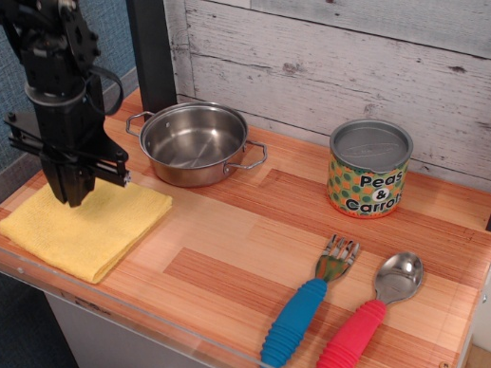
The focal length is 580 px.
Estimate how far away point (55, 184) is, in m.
0.46
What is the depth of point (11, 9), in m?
0.31
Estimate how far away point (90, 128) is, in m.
0.44
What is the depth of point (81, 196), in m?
0.46
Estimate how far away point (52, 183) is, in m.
0.46
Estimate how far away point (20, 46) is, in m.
0.38
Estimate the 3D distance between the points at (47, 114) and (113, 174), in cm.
6.4
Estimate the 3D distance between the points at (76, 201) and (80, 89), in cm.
10.3
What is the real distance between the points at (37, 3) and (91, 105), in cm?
11.7
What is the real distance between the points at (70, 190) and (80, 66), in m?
0.11
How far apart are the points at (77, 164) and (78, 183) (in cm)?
1.7
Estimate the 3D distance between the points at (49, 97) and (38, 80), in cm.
1.3
